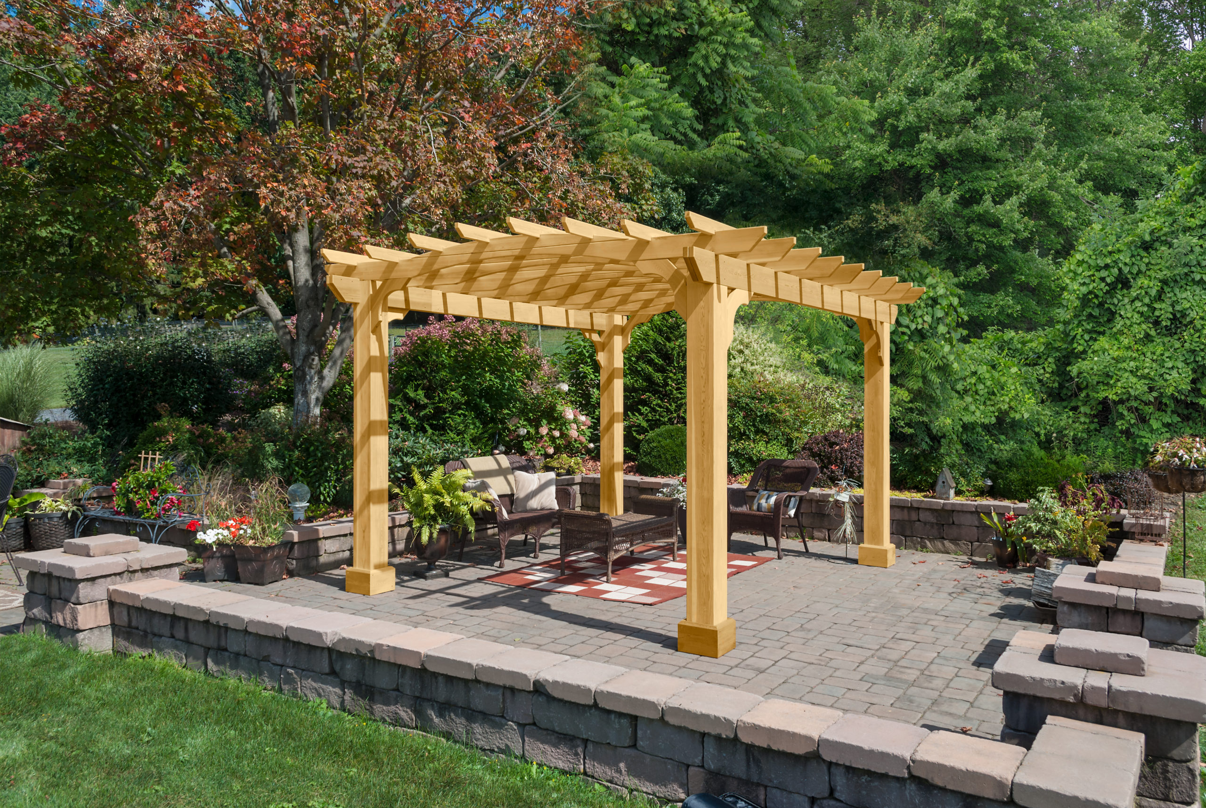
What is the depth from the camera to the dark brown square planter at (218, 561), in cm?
661.3
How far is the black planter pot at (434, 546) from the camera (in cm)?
716.4
